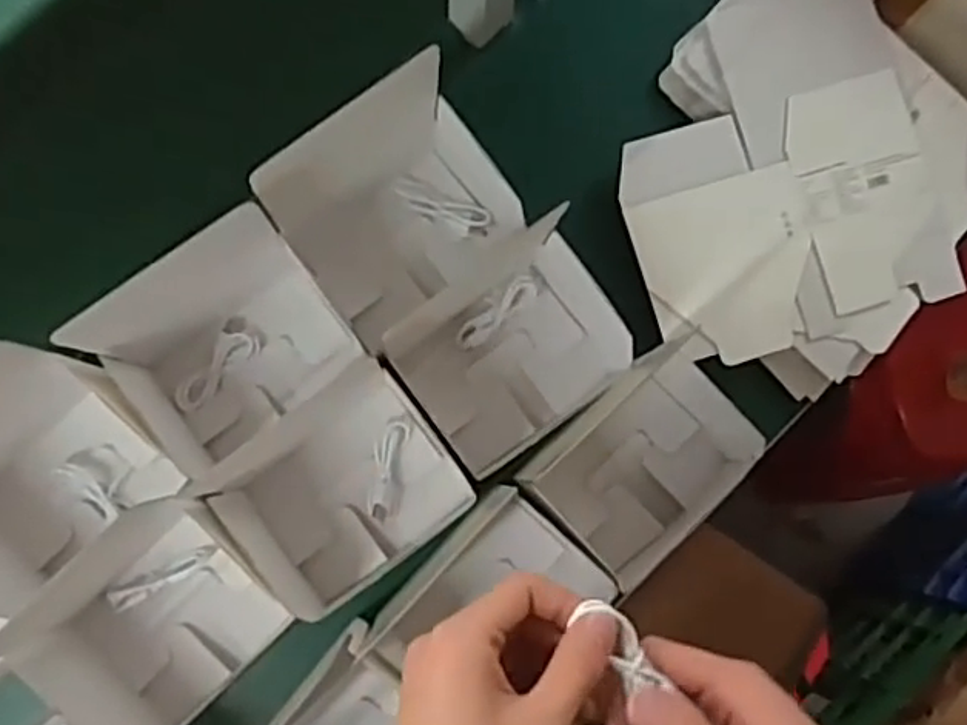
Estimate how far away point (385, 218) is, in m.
0.585
